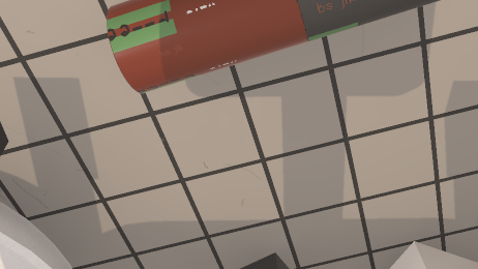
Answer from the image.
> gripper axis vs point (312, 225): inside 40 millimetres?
no
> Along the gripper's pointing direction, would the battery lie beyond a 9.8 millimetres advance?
yes
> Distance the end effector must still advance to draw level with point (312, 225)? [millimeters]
about 31 millimetres
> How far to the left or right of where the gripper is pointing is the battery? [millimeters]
4 millimetres right
